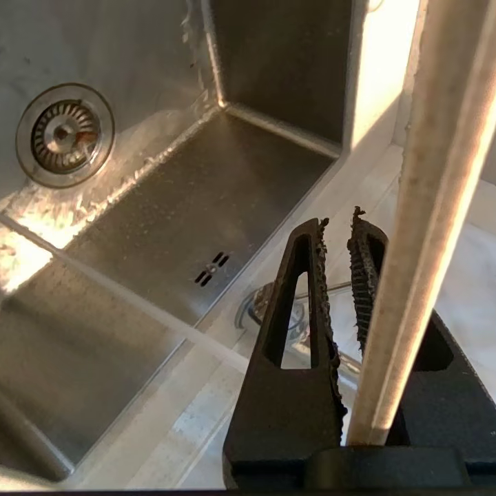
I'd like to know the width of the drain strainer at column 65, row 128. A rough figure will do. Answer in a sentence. For the drain strainer at column 65, row 128, the width is 11 cm.
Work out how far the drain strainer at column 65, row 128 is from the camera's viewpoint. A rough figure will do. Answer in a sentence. The camera's distance to the drain strainer at column 65, row 128 comes out to 47 cm.
